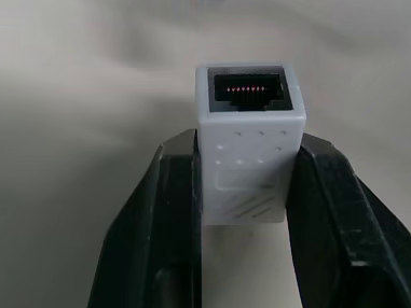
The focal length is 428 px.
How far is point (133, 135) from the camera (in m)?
0.120
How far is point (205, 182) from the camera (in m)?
0.090
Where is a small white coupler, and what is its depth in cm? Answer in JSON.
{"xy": [249, 143], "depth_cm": 8.3}
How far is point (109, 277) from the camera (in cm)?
6.2
